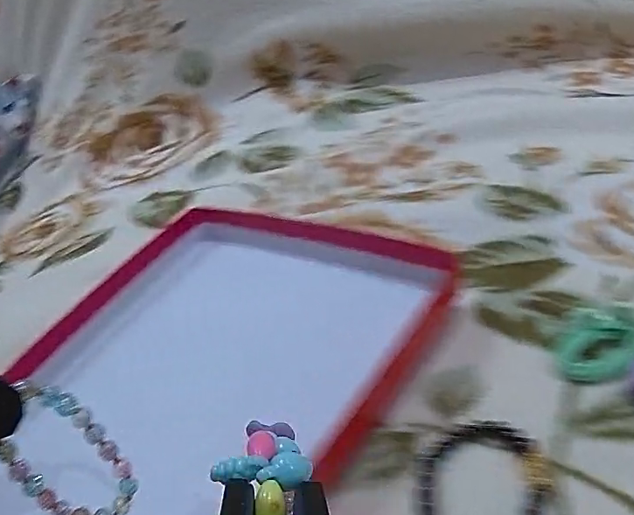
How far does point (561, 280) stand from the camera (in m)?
0.292

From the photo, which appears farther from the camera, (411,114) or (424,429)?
(411,114)

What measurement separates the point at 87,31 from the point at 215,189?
318 millimetres

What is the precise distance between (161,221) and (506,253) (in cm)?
31.6

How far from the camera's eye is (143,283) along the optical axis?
378mm

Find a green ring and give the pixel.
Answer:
(596,342)

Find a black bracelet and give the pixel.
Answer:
(483, 496)

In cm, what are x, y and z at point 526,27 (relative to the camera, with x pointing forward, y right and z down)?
(46.9, 20.6, -23.3)

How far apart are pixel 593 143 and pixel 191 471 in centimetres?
37.5

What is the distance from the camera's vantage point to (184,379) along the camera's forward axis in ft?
0.977

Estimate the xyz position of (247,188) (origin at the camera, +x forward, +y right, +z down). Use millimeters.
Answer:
(489, -62, -64)

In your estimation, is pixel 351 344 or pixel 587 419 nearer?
pixel 587 419

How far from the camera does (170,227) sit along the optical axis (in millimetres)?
392

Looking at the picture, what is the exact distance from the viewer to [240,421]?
0.866ft

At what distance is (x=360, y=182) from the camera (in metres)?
0.443

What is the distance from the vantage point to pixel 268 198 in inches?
18.46

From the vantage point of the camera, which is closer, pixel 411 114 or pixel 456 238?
pixel 456 238

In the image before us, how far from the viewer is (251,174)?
1.678 feet

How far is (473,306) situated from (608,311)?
0.257 feet
